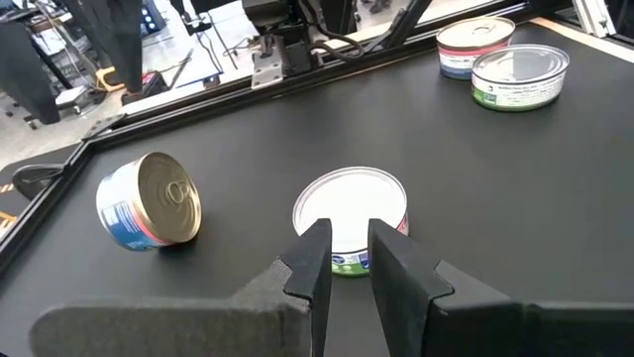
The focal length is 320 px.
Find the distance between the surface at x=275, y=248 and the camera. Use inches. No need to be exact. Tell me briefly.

11 inches, roughly.

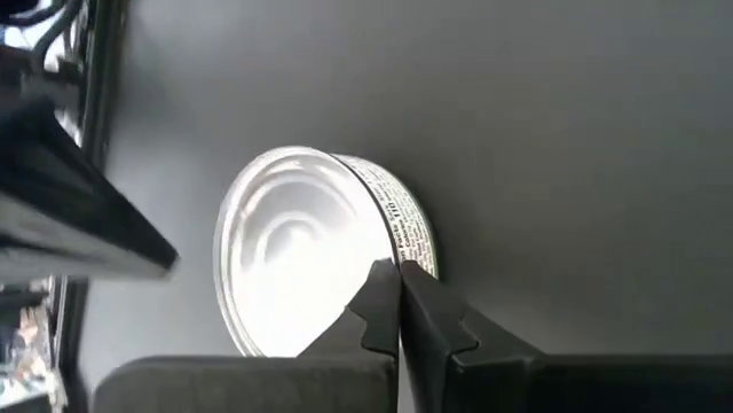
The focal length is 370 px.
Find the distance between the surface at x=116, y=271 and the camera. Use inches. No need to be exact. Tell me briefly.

6 inches, roughly.

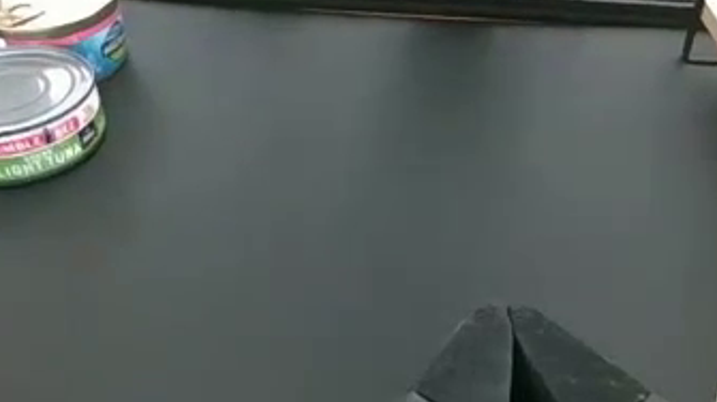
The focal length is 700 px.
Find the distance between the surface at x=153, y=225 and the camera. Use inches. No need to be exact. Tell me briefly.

14 inches, roughly.

